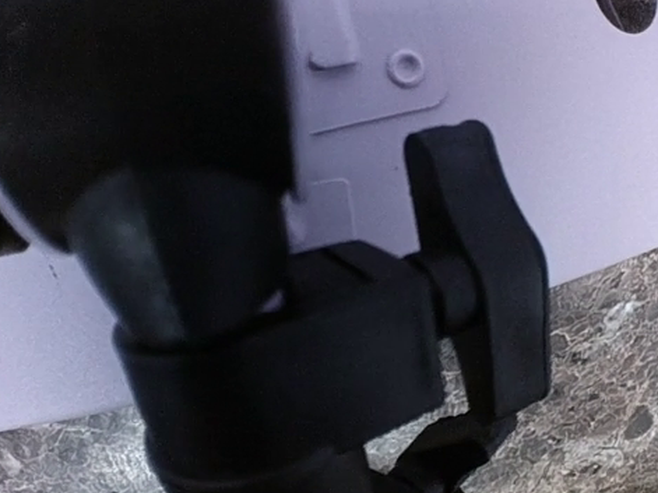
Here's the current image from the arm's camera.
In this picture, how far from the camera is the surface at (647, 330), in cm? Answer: around 14.8 cm
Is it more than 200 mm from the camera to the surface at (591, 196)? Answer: no
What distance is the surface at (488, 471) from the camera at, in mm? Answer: around 150 mm
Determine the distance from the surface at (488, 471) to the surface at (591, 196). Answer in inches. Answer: around 4.3 in
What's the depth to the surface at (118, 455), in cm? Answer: around 13.2 cm
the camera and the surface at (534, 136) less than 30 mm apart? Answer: no
